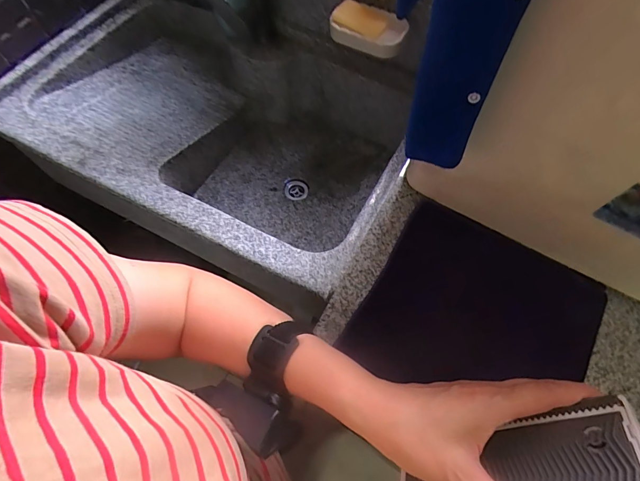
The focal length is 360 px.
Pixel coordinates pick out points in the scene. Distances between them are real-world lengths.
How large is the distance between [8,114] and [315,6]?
63.3 cm

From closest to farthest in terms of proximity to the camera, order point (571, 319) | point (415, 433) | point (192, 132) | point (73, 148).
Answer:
point (415, 433) → point (571, 319) → point (73, 148) → point (192, 132)

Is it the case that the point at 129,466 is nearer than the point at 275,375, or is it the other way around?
the point at 129,466

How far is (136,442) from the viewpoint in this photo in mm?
196

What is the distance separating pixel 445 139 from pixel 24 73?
80.5cm

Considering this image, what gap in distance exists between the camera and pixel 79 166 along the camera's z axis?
665mm

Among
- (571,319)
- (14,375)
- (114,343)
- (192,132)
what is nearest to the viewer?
(14,375)

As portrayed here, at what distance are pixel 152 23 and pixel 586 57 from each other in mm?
879

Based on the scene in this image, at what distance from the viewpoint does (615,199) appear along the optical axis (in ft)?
1.094

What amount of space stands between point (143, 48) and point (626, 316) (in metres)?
1.048

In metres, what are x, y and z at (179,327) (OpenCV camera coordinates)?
(-0.115, 0.072, 0.297)

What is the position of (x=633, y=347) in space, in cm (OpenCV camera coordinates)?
(40.5, 13.8, 42.8)

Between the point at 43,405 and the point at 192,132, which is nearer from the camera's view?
the point at 43,405

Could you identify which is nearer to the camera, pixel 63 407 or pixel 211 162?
pixel 63 407

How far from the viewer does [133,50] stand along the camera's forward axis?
84.6 centimetres

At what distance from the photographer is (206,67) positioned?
89.4 centimetres

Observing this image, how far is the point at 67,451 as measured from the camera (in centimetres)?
17.0

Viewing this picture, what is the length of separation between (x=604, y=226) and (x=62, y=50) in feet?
3.180

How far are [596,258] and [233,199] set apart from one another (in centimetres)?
71.4

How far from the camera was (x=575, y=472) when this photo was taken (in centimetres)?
18.6

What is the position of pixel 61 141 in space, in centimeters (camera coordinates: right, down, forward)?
(-46.7, -17.7, 68.5)

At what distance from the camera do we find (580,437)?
195 millimetres

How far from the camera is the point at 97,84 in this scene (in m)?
0.802
